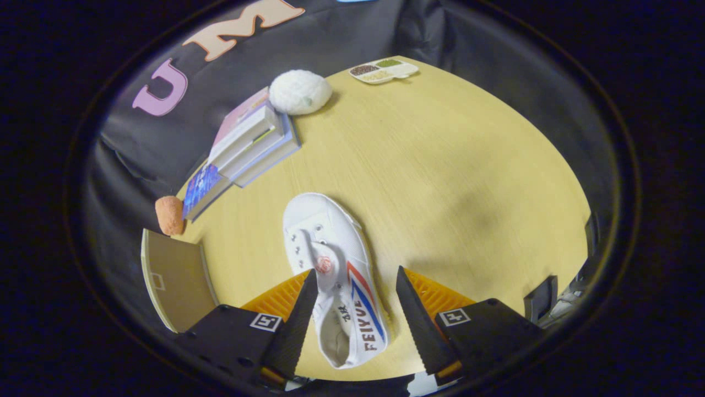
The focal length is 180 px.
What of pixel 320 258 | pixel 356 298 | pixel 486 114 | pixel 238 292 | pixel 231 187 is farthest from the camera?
pixel 231 187

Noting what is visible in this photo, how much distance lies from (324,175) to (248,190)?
18.6 cm

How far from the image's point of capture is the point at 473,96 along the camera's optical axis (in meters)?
0.250

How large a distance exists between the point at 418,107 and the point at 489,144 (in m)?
0.148

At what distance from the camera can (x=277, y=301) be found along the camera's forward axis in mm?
89

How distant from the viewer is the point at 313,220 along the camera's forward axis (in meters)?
0.203

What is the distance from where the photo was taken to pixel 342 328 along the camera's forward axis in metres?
0.152

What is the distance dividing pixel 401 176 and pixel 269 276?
273 mm

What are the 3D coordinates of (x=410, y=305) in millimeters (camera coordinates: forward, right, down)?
(98, 34, 75)

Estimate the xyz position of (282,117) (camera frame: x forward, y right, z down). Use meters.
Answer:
(0.324, -0.164, -0.221)

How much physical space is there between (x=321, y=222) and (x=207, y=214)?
1.334 feet

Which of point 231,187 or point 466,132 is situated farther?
point 231,187

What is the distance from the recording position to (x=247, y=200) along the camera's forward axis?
32.1 centimetres

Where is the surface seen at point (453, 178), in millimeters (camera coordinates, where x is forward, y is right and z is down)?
(215, 127, -42)

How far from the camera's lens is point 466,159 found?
0.217 meters

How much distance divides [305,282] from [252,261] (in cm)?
21.6

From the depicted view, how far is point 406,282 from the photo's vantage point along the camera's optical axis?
117mm

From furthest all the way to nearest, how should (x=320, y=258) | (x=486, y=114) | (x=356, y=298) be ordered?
(x=486, y=114) → (x=320, y=258) → (x=356, y=298)

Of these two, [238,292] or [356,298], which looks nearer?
[356,298]

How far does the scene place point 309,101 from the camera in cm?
29.8

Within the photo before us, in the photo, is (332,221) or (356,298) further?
(332,221)

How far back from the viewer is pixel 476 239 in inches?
7.10

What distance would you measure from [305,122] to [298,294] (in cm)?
37.4
